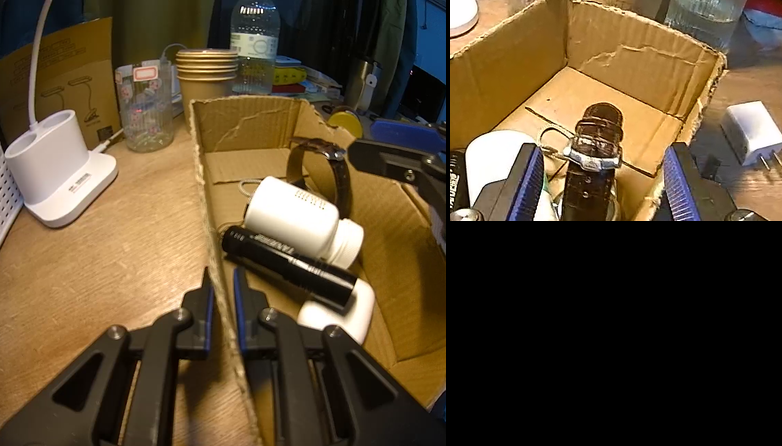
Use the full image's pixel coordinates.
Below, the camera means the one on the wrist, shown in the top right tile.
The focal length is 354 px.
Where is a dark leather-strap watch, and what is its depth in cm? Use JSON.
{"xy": [591, 177], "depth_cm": 14.3}
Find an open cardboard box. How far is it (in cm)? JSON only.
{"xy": [506, 51], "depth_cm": 21.7}
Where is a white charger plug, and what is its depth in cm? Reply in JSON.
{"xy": [754, 140], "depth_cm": 22.4}
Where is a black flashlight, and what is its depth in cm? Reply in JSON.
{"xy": [451, 188], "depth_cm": 16.1}
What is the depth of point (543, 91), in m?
0.257
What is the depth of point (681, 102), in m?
0.242
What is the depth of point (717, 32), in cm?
28.5
